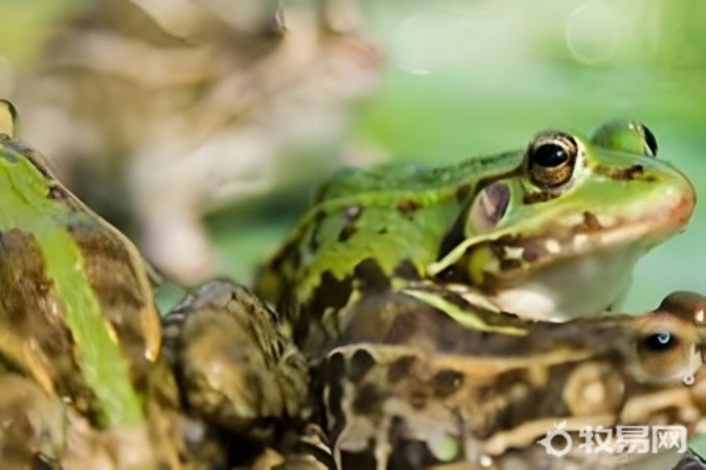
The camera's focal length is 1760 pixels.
From the camera, how far is the green frog at pixel (x=485, y=231)? Tell me briefly.
26.7 centimeters, roughly.
